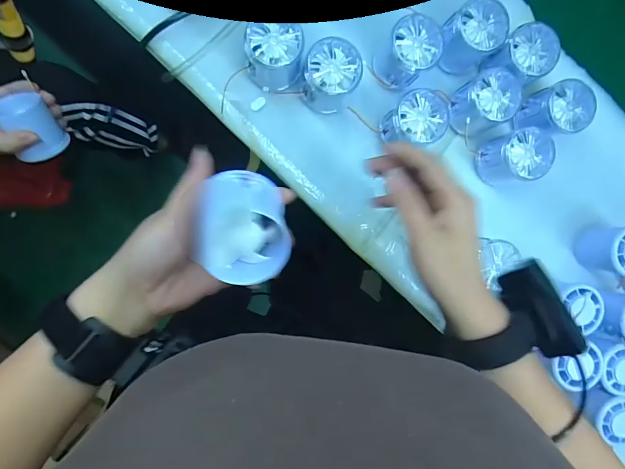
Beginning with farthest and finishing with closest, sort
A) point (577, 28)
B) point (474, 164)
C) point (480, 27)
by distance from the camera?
point (577, 28), point (474, 164), point (480, 27)

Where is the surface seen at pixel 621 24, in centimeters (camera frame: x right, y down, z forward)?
(40.9, -27.8, 49.9)

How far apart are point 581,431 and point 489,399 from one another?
0.461 ft

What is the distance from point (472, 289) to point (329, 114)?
252 millimetres

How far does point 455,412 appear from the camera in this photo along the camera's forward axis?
0.16 metres

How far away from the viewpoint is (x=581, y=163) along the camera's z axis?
0.45m

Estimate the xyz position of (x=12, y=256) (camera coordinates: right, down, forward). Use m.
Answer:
(-0.903, 0.067, 1.135)

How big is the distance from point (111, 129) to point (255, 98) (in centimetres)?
50.2

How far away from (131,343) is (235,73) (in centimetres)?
28.2

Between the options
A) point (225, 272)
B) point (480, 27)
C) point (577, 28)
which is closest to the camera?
point (225, 272)

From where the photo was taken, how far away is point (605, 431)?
414 millimetres

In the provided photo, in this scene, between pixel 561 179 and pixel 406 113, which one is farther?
pixel 561 179

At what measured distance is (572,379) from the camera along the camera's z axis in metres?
0.40

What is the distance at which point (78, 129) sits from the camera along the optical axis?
0.71 m

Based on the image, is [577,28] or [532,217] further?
[577,28]

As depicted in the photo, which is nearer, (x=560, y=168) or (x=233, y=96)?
(x=233, y=96)

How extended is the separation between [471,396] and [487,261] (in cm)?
25.6

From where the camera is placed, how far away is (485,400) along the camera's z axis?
0.544ft

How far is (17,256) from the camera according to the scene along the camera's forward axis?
3.764ft

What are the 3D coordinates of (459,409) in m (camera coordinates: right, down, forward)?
(0.063, 0.074, 0.160)

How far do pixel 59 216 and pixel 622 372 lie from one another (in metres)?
1.42

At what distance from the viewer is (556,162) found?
0.45 m

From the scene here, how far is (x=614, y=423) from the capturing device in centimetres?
41.2
